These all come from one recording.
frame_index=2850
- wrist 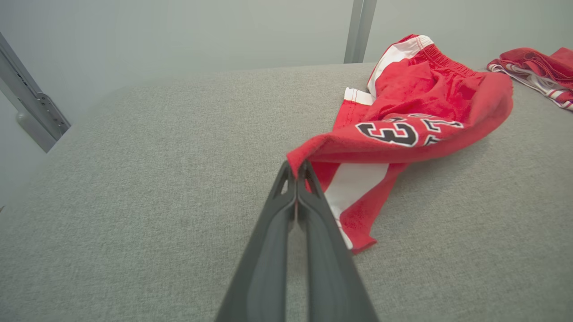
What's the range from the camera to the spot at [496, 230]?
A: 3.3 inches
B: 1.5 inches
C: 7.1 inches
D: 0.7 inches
C
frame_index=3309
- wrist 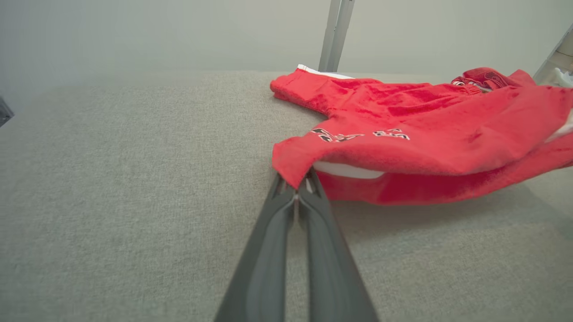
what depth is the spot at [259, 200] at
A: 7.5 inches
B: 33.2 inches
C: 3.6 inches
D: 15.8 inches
A
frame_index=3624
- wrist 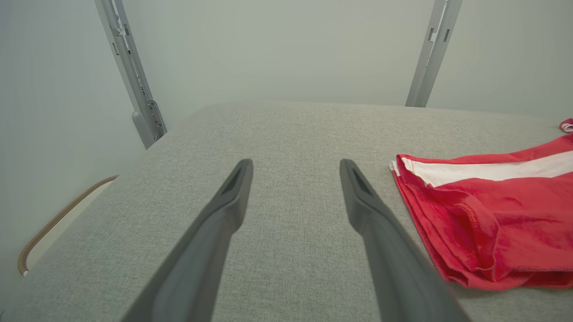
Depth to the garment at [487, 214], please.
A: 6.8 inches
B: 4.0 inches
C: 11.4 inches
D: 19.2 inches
A
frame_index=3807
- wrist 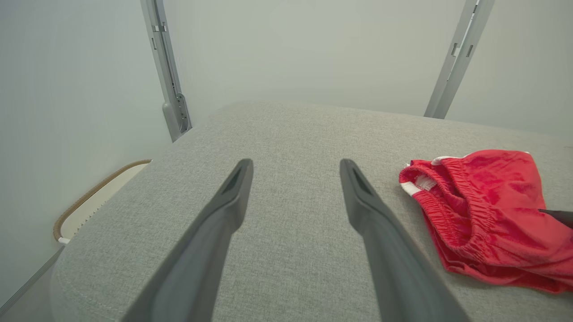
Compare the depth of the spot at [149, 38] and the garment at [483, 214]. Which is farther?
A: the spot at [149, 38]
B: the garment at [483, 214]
A
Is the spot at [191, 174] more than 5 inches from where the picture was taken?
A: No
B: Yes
B
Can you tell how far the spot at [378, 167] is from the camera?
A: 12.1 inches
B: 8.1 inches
A
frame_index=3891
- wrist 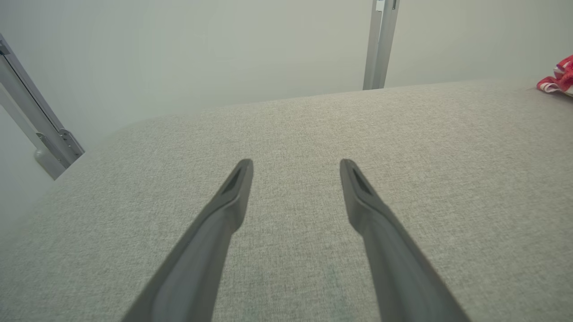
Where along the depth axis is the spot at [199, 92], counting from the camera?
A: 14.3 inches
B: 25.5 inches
B
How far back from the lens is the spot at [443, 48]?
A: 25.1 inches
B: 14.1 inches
A
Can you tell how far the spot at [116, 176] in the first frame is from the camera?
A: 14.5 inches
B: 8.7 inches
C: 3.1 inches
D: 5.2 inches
B
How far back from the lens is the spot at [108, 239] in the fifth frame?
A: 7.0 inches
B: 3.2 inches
A
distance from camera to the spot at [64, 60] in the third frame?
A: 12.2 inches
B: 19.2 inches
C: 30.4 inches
B
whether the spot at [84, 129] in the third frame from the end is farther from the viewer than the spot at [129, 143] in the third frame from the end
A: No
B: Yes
A
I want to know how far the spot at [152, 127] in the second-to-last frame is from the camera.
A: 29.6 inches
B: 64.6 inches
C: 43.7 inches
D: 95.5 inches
A
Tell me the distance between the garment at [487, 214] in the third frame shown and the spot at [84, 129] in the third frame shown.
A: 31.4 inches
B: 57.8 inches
A
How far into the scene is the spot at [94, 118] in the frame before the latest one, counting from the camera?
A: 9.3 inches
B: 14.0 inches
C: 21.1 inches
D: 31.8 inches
C
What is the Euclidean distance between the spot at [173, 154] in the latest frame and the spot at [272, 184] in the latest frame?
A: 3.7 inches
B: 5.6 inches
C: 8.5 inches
B
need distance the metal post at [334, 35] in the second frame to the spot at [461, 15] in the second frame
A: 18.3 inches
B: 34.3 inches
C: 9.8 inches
A
